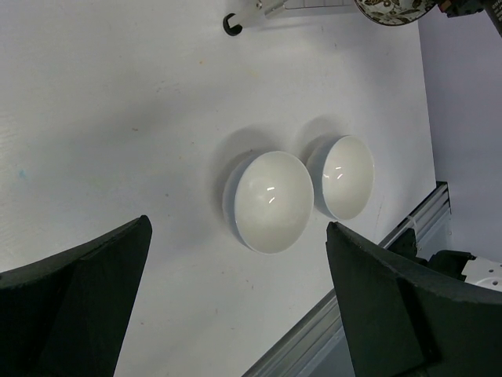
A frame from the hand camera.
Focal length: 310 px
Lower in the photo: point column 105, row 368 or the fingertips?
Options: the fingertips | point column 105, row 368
point column 105, row 368
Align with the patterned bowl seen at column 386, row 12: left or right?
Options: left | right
right
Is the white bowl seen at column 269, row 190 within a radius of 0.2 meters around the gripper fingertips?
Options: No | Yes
No
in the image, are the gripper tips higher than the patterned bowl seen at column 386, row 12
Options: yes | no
no
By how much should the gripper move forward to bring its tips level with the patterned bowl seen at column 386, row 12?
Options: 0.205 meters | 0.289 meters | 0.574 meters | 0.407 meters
0.289 meters
